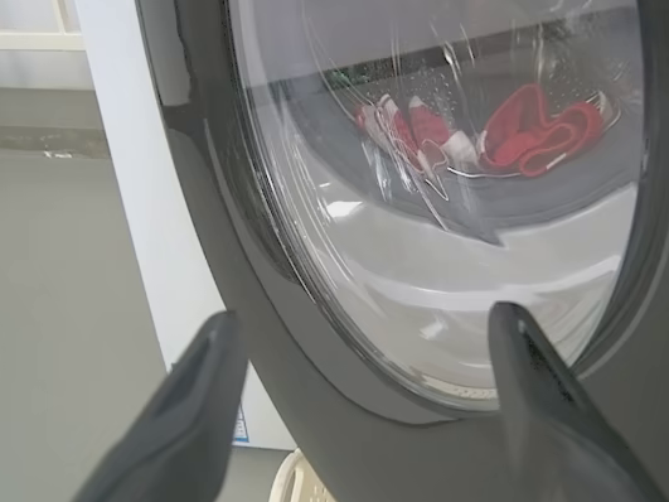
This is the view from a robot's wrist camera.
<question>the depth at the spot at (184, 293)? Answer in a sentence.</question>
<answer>In this image, the depth of the spot at (184, 293) is roughly 55.0 cm.</answer>
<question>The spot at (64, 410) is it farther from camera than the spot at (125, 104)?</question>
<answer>Yep.</answer>
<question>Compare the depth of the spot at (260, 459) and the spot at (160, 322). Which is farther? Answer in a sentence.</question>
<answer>As for the spot at (260, 459) and the spot at (160, 322), the farther away is the spot at (260, 459).</answer>
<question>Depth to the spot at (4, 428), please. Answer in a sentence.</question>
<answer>From the lens, the spot at (4, 428) is about 72.3 cm away.</answer>
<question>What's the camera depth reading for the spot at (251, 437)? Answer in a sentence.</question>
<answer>From where the picture was taken, the spot at (251, 437) is about 65.1 cm away.</answer>
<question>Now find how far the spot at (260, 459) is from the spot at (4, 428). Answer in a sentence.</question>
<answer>The vector from the spot at (4, 428) to the spot at (260, 459) has a length of 29.6 cm.</answer>
